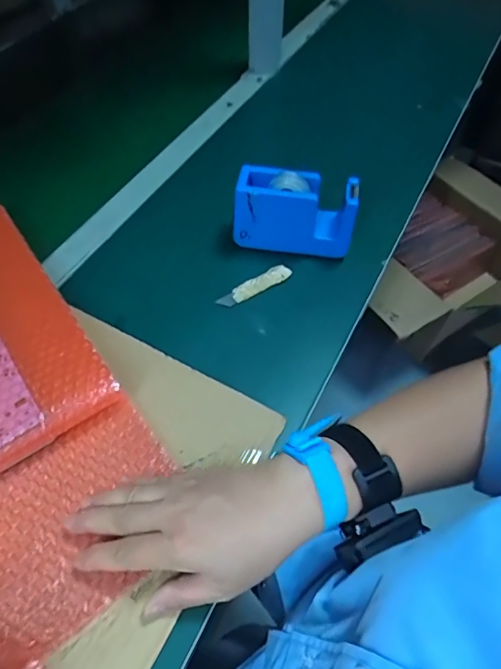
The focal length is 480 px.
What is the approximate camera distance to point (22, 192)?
40.78 inches

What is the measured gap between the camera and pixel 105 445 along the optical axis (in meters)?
0.406

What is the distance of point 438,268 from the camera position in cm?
131.2

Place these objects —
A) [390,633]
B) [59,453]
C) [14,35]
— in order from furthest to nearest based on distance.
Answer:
[14,35], [59,453], [390,633]

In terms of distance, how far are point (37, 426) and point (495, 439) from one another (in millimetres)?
352

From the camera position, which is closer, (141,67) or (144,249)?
(144,249)

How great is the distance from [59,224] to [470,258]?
108.0 cm

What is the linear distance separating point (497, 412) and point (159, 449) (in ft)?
0.874

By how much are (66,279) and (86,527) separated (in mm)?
278

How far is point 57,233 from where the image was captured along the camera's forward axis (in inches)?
43.54

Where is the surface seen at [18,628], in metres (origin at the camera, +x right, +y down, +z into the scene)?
(-0.160, 0.202, 0.329)

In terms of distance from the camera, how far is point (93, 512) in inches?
13.85

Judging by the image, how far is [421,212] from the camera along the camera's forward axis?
4.607 ft

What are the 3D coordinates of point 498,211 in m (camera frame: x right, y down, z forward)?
(0.697, -0.346, 1.348)

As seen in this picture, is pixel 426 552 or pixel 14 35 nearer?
pixel 426 552

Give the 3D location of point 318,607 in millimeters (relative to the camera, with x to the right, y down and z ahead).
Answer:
(53, 213, 373)

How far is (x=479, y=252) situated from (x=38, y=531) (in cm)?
132.3

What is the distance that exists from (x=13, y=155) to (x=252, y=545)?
0.975 meters

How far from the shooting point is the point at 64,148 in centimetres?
102.2

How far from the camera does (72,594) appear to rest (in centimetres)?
34.3

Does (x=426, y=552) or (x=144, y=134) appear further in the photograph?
(x=144, y=134)

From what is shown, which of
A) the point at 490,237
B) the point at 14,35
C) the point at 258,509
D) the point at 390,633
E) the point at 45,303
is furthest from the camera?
the point at 490,237

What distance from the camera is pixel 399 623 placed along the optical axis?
24.2 centimetres
